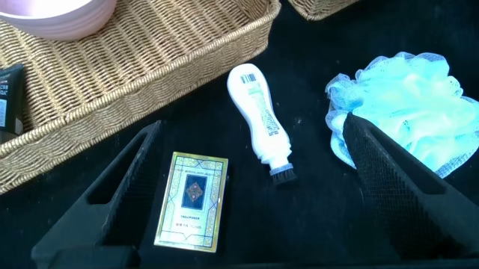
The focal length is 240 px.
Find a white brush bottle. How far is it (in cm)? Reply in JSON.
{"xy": [257, 119], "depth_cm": 27.3}
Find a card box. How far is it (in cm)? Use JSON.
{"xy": [193, 201], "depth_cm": 25.0}
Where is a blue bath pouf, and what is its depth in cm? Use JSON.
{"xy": [405, 97], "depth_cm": 22.3}
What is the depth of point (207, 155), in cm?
28.8
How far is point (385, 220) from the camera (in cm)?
8.9
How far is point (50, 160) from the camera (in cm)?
25.6
